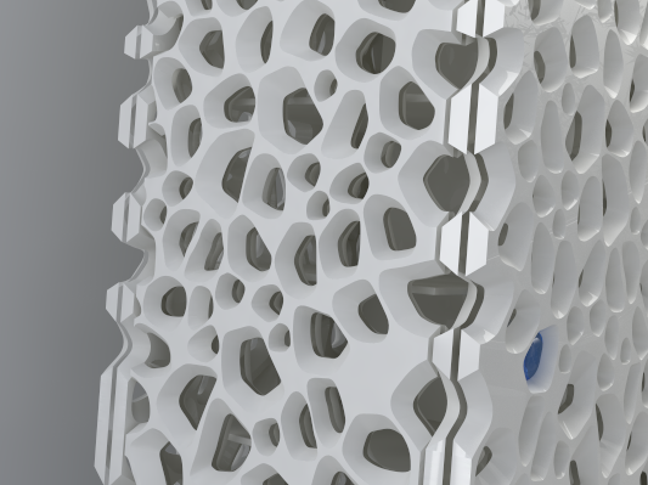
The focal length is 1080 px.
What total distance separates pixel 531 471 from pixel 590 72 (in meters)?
1.04

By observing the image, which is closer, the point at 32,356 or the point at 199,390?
the point at 199,390

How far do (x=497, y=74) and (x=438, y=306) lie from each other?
125 centimetres

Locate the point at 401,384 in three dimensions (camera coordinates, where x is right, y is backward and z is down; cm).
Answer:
(18, -258, 34)

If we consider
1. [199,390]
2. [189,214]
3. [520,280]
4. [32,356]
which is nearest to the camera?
[520,280]

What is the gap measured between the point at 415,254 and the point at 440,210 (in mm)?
122

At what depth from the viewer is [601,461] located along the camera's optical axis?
3.12 m

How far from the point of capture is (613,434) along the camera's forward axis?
3173 mm

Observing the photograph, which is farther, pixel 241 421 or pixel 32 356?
pixel 32 356

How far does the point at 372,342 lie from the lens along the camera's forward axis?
8.64 feet

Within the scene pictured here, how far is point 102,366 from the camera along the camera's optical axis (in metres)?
4.55

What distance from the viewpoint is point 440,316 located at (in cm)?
360

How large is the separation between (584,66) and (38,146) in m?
2.25

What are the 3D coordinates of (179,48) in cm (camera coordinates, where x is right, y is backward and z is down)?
(-41, -306, -56)

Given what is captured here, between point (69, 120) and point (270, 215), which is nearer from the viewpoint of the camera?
point (270, 215)

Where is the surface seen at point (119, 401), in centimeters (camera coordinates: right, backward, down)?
(-60, -316, 47)

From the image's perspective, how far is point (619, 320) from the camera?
10.1ft

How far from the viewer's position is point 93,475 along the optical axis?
4.55m

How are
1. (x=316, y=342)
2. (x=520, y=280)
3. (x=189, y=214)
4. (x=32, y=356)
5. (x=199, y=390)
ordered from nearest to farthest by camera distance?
(x=520, y=280) → (x=316, y=342) → (x=189, y=214) → (x=199, y=390) → (x=32, y=356)

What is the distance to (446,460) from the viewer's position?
2551 millimetres

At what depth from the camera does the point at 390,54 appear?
148 inches

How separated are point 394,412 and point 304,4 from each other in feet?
3.51

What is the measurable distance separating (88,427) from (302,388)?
6.68 feet
